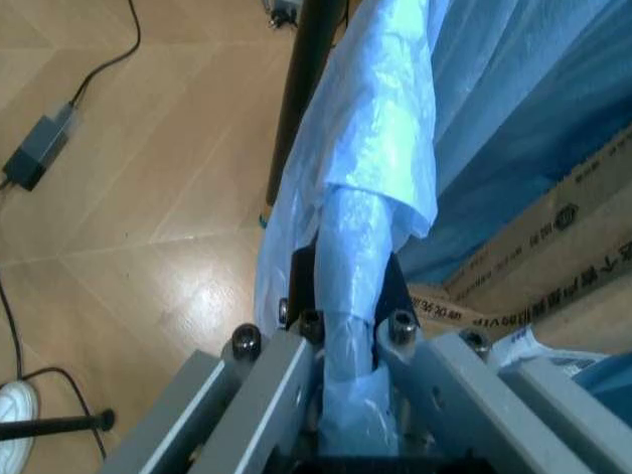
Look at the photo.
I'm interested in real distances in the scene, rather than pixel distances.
For the log: distance between the spot at x=100, y=61 and the spot at x=134, y=32? Tell me briefly.
=> Approximately 10 centimetres.
Compared with the spot at x=55, y=426, is the spot at x=70, y=49 farther from the camera? Yes or no?
=> Yes
Tell me the distance from the viewpoint to the spot at x=92, y=271. Tell me briefly.
=> Looks like 73 centimetres.
Farther one, the spot at x=71, y=352 or the spot at x=134, y=32? Tell me briefly.
=> The spot at x=134, y=32, I'd say.
